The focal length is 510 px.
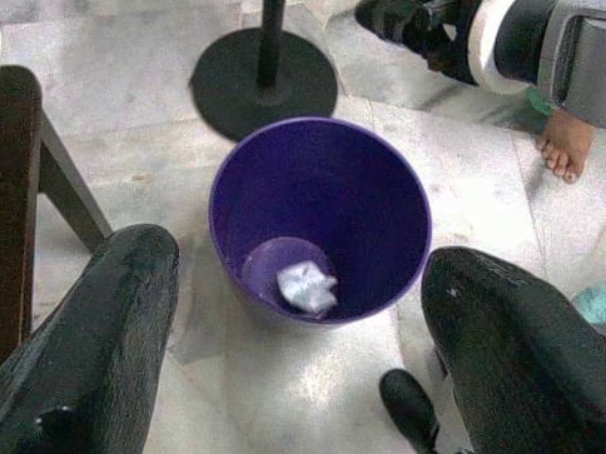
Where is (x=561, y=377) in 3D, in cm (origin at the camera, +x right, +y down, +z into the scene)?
(3.2, 1.9, 6.5)

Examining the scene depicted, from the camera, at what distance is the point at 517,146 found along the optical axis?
106.7 cm

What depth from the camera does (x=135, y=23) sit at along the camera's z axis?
1.00m

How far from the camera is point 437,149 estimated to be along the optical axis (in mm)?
1029

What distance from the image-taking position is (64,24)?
97.3 centimetres

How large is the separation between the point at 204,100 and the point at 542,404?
94.7 centimetres

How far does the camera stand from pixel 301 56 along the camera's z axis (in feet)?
3.34

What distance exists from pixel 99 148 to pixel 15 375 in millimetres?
917

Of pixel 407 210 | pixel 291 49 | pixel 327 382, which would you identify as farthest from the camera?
pixel 291 49

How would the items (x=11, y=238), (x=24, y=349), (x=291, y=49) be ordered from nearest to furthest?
(x=24, y=349) → (x=11, y=238) → (x=291, y=49)

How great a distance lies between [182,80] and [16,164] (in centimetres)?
58.4

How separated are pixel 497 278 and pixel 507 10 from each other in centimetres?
23.2

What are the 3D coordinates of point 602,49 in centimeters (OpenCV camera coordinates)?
(12.9, -7.7, 22.7)

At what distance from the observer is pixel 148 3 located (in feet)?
3.36

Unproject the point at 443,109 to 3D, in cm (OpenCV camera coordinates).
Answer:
(28.8, -24.1, 106.7)

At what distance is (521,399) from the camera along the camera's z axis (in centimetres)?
7.1

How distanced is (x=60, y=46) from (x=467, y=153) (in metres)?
0.83

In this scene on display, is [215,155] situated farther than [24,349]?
Yes

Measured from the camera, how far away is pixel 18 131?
449 millimetres

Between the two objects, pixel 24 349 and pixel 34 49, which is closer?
pixel 24 349

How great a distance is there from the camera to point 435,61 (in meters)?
0.32

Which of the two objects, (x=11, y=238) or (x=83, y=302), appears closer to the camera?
(x=83, y=302)

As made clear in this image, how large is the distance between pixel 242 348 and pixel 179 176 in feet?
1.06
